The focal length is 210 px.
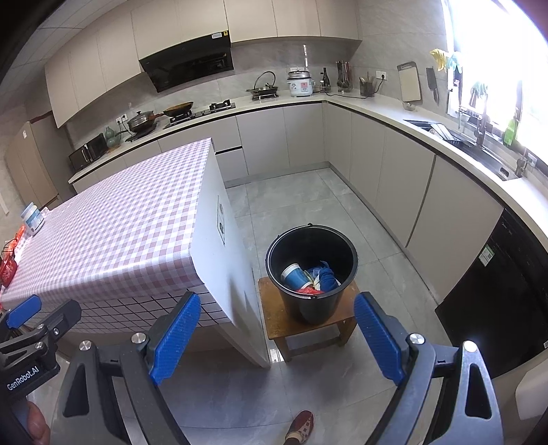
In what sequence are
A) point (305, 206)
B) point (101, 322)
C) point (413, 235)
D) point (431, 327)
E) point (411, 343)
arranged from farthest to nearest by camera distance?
point (305, 206)
point (413, 235)
point (431, 327)
point (101, 322)
point (411, 343)

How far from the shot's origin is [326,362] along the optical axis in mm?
857

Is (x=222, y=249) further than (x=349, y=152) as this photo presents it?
No

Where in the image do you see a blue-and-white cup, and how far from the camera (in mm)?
[294, 276], 609 mm

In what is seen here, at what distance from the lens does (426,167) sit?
2.830ft

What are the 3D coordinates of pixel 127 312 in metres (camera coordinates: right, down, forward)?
(-0.358, 0.211, 0.390)

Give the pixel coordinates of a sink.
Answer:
(481, 150)

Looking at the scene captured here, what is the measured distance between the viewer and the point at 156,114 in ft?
6.50

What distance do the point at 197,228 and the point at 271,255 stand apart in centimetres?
23.6

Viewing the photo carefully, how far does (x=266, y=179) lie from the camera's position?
224.5 cm

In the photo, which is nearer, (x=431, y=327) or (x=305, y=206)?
(x=431, y=327)

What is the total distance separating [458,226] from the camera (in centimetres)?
72.1

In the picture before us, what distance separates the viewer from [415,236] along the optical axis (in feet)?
3.57

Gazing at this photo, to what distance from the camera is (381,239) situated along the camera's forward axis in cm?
140.7

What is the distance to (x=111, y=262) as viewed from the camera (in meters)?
0.33

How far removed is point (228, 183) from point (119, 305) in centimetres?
192.3

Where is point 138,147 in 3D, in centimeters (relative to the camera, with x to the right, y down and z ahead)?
(-133.3, -76.4, 169.6)

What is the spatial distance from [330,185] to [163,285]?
6.235ft

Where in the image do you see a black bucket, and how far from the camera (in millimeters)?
(311, 274), 660 millimeters

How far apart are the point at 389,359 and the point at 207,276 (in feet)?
1.23

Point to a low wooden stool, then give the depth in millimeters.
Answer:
(274,326), 645 millimeters
